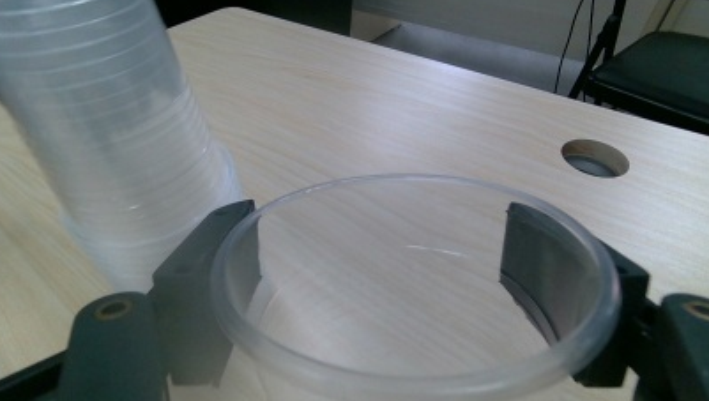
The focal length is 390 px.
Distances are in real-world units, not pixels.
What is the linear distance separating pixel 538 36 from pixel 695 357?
5.422ft

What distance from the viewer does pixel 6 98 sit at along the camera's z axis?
11.2 centimetres

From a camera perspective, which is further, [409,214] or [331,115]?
[331,115]

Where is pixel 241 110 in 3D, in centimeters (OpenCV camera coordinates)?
(-11.1, -8.9, 37.7)

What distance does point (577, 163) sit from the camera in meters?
0.332

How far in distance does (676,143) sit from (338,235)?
335 millimetres

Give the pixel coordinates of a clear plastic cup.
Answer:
(416,290)

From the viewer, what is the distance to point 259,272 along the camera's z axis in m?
0.106

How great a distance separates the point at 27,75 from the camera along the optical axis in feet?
0.342

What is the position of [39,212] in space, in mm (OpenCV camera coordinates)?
(-236, 9, 281)

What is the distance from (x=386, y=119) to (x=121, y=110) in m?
0.270

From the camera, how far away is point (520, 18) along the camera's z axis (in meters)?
1.444

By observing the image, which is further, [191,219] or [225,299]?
[191,219]

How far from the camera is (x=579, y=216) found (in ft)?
0.880

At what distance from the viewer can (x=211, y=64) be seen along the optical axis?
45.5cm

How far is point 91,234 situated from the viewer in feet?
0.461

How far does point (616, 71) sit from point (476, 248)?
972 millimetres

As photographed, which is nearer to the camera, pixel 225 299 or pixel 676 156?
pixel 225 299
